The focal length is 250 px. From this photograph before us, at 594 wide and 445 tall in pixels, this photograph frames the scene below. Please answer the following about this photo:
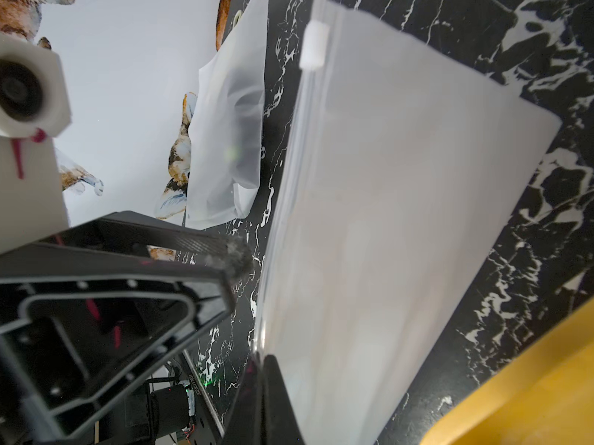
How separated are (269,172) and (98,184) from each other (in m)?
0.41

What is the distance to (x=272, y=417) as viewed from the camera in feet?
0.21

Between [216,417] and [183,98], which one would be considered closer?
[216,417]

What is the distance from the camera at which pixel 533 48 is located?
0.17 m

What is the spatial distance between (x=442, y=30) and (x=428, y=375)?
24.1 centimetres

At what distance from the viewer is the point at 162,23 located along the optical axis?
48.2cm

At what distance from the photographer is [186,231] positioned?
0.332ft

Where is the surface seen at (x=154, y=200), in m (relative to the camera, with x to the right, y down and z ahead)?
(-0.349, -0.050, 0.568)

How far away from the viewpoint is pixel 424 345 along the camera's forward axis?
19.1 cm

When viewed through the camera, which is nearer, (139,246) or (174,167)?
(139,246)

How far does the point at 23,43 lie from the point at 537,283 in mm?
257

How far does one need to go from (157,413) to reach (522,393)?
1.440 ft

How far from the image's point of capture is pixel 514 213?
6.65 inches

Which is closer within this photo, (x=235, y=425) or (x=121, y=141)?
(x=235, y=425)

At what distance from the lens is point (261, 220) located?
1.111 ft

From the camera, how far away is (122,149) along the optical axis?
49.4 centimetres

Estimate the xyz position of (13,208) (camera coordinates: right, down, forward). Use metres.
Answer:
(-0.106, -0.005, 0.080)

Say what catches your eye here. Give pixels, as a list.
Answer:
- white slider (313, 46)
